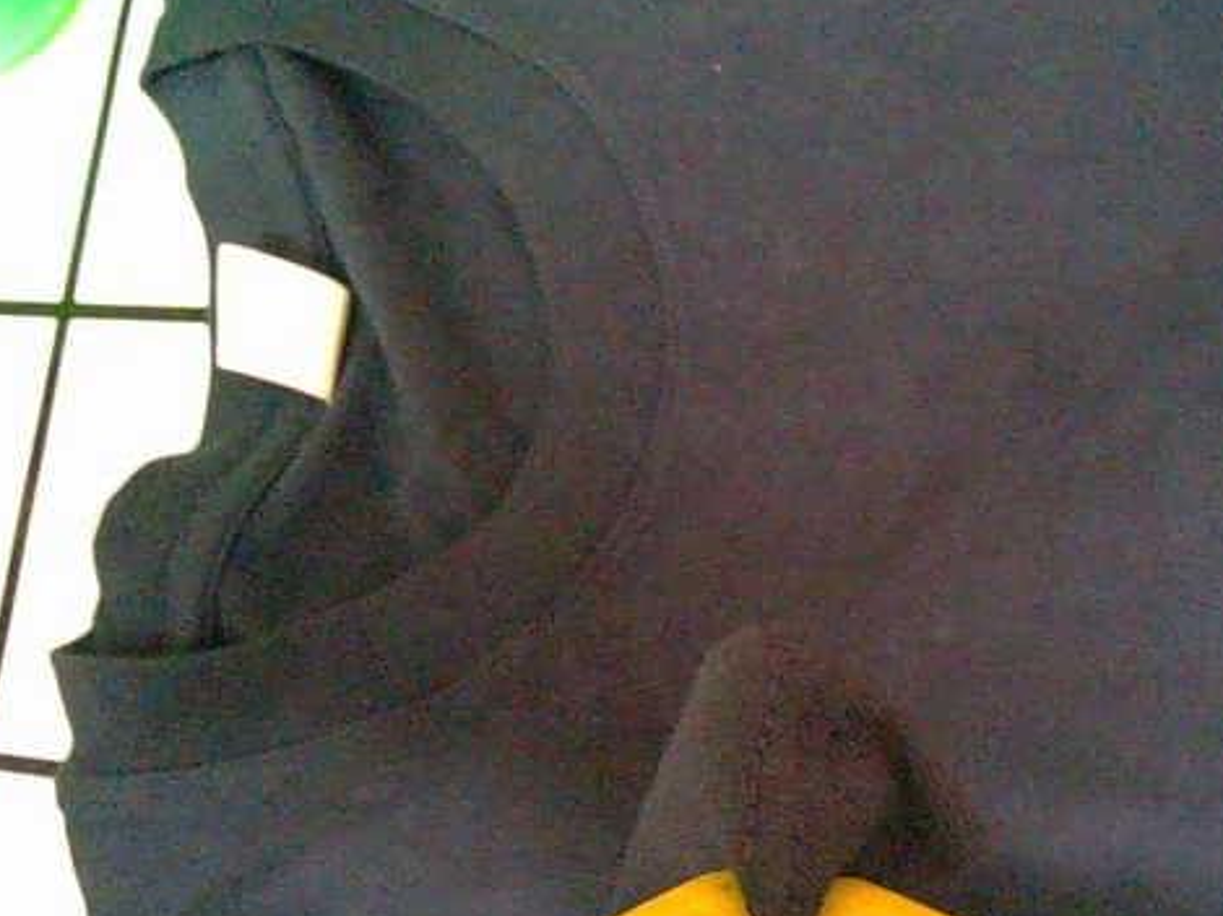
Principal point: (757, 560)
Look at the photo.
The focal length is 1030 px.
Q: Find the white tag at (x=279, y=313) in the camera frame (x right, y down, z forward) and report its coordinates in inches.
A: (-3.8, -2.0, 8.1)
